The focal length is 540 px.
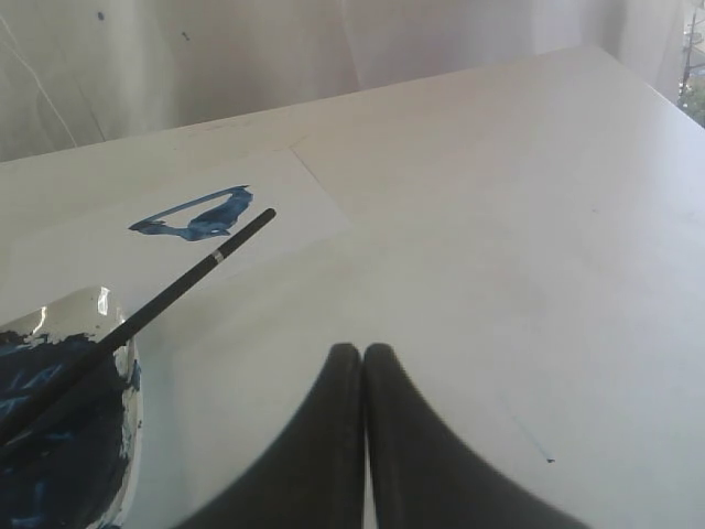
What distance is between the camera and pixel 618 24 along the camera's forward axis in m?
0.726

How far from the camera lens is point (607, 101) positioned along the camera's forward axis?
1.748ft

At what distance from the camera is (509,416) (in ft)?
0.926

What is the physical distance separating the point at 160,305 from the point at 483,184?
274 millimetres

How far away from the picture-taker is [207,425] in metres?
0.319

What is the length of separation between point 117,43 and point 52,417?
570mm

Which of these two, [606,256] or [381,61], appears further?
[381,61]

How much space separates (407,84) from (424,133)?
14.9cm

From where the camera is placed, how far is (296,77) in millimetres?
773

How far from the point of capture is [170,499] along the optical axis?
0.286 metres

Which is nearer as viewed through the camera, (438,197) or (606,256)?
(606,256)

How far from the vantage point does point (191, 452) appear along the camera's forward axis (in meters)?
0.307

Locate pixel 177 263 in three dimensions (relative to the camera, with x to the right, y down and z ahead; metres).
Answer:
(-0.147, 0.019, 0.462)

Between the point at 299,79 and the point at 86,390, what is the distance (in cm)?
54.1

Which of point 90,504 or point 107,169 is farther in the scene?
point 107,169

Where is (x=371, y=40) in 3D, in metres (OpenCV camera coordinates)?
(0.027, -0.273, 0.742)

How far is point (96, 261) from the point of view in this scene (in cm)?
49.4
